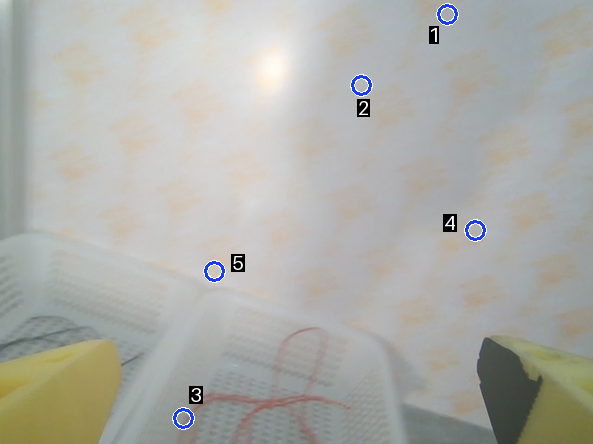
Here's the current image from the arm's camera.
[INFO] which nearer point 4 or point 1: point 1
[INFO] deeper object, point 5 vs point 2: point 5
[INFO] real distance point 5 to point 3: 18.7 centimeters
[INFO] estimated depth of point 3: 42.7 centimeters
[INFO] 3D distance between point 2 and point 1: 10.9 centimeters
